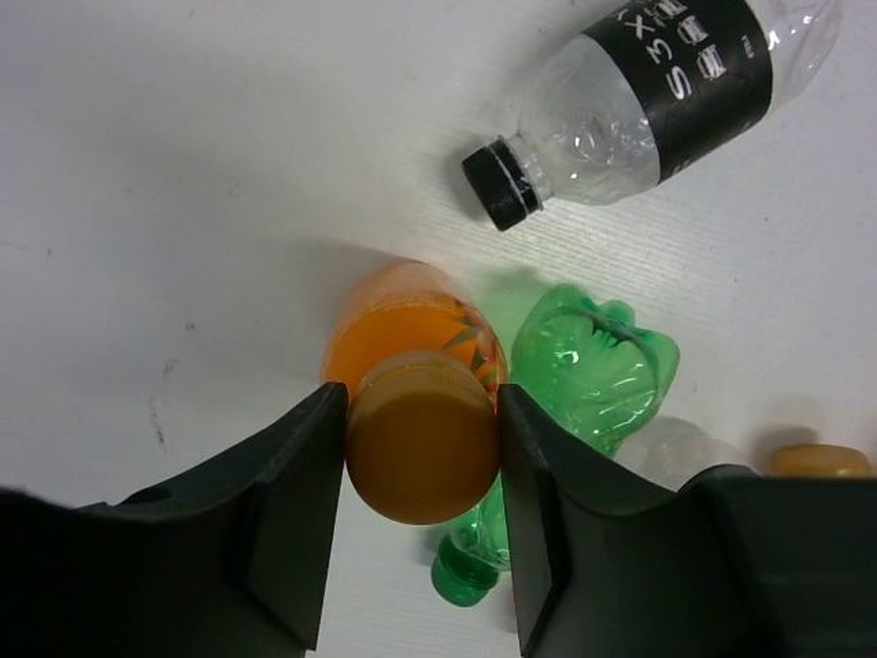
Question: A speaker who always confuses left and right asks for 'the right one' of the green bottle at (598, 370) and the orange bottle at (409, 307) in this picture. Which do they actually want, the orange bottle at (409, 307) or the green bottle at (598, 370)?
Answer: the orange bottle

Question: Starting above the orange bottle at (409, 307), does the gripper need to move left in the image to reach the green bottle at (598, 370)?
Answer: no

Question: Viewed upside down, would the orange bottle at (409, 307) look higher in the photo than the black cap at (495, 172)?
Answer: yes

